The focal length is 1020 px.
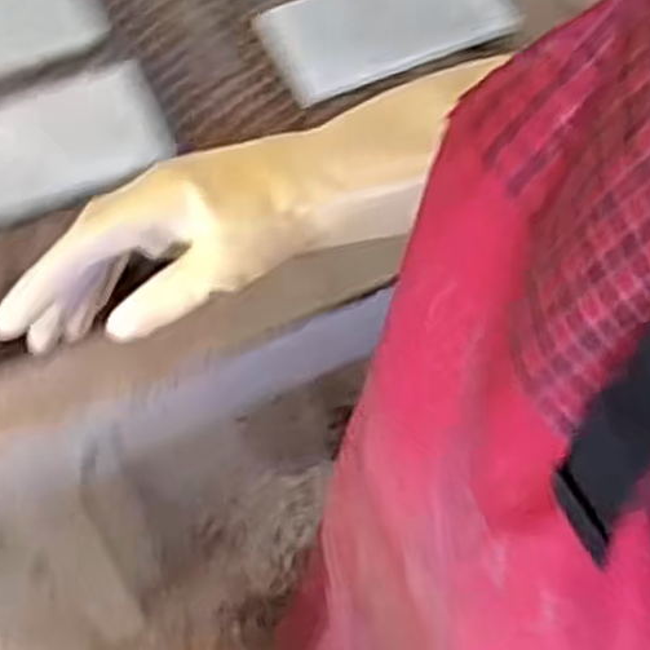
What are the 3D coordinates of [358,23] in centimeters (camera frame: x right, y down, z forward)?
(2.3, -22.5, 78.0)

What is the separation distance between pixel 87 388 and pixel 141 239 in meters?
0.14

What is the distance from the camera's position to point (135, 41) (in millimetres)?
748

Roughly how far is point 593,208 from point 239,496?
1.11 metres

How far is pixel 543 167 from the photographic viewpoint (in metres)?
0.38

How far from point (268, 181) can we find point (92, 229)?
0.09m

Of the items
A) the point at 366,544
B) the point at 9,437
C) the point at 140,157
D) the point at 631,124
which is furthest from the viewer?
the point at 140,157

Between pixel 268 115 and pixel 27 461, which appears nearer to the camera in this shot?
pixel 27 461

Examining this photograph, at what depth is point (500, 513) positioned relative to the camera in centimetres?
33.9

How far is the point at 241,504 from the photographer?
138.1 centimetres

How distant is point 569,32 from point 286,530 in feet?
3.71

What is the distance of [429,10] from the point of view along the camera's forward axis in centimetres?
79.2

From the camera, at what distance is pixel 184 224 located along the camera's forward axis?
0.49 m

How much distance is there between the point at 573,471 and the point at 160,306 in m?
0.25

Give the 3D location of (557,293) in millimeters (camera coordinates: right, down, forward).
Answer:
(70, -9, 321)

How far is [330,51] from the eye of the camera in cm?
76.4

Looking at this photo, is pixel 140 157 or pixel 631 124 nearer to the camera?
pixel 631 124

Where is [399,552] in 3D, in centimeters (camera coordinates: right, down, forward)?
(3.0, 9.3, 42.0)

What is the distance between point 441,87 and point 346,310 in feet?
0.58

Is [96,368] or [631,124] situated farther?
[96,368]

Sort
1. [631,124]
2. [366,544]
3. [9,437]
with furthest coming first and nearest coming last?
[9,437] > [366,544] > [631,124]

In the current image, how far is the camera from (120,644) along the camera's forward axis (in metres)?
1.32

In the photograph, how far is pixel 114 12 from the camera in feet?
2.48
